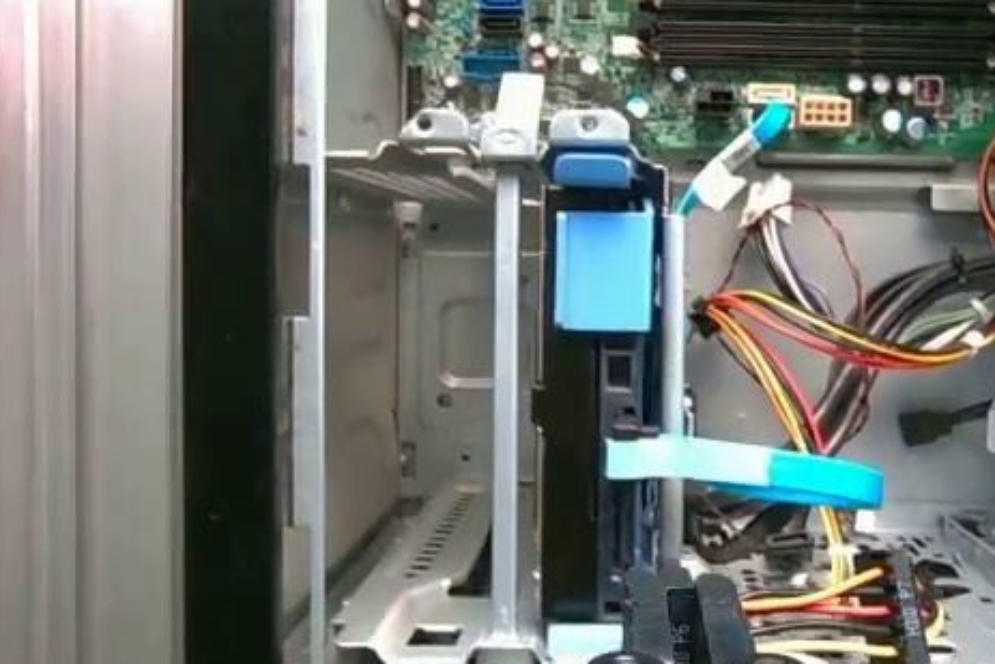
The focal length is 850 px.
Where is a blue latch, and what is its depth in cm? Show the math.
Position in the image: (742, 469)
Endpoints: (607, 452), (882, 488)
Span in the image = sqrt((882 - 607)^2 + (488 - 452)^2) = 277 px
True span: about 6.3 cm
Distance = focal length * true span / span in the image = 850 * 6.3 / 277 = 19.3 cm
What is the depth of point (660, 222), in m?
0.196
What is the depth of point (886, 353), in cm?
27.4
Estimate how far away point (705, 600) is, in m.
0.137
